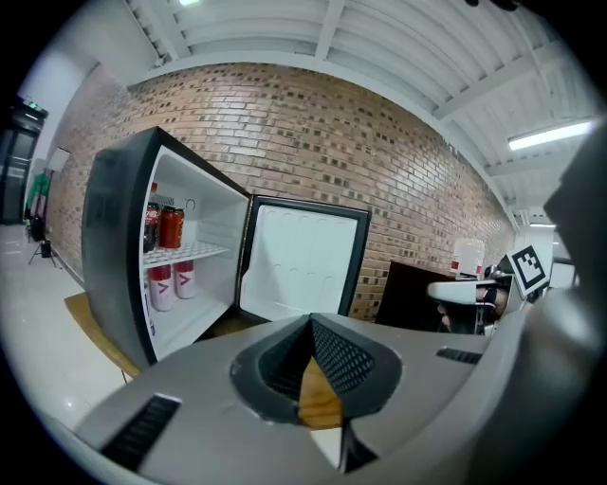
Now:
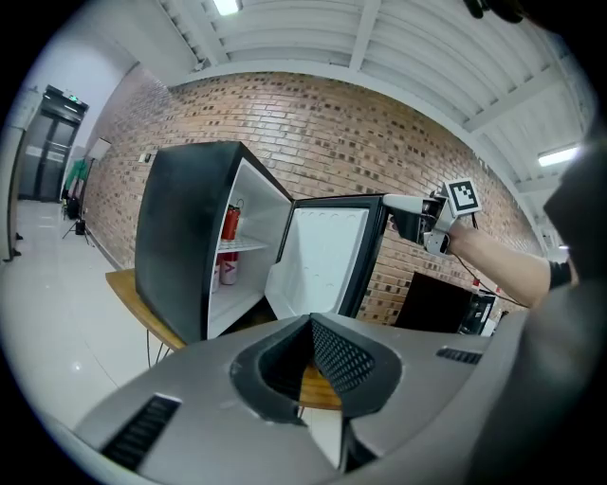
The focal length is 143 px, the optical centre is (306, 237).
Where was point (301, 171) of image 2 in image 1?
[262, 164]
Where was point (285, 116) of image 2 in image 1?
[245, 106]
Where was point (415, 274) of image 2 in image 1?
[392, 263]
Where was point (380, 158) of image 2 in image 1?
[348, 146]
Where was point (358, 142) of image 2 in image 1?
[324, 130]
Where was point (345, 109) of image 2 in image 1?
[309, 97]
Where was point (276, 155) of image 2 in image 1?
[235, 149]
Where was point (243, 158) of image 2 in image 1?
[163, 147]
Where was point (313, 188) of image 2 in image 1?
[276, 181]
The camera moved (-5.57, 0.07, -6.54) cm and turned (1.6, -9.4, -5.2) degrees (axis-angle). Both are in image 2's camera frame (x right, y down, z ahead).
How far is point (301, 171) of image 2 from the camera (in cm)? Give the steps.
Match in image 1: (262, 164)
Lens distortion: too large to triangulate
Estimated depth: about 89.9 cm
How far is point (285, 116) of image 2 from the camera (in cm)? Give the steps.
Match in image 1: (245, 106)
Lens distortion: too large to triangulate
Estimated depth: about 87.9 cm
